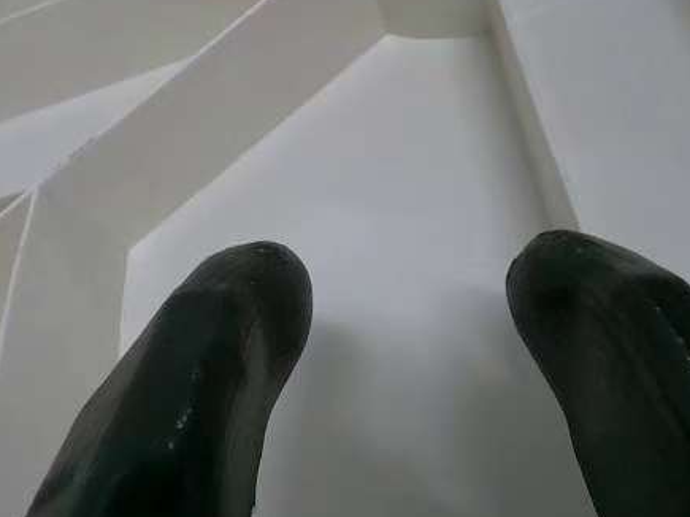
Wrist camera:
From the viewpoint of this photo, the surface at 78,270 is 152 mm away.
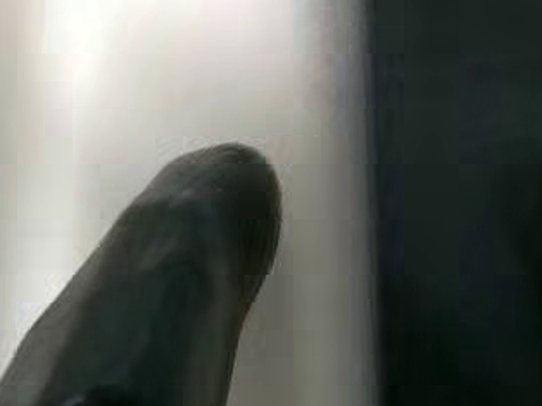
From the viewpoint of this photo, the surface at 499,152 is 99 mm away.
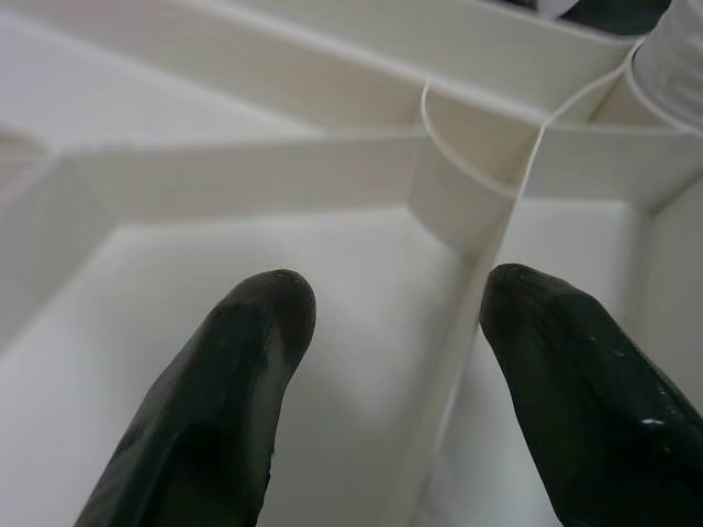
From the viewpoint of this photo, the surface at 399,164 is 148 mm away.
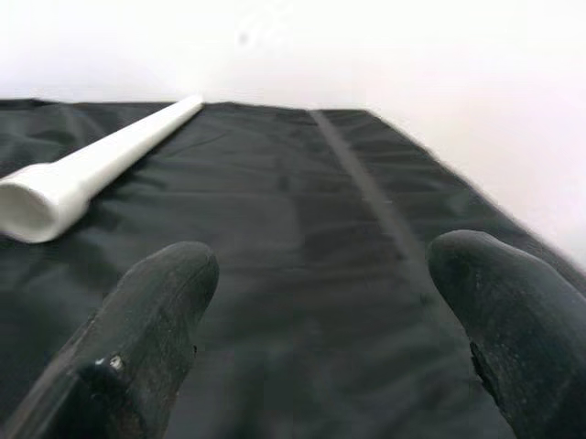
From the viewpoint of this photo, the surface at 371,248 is 226 mm away.
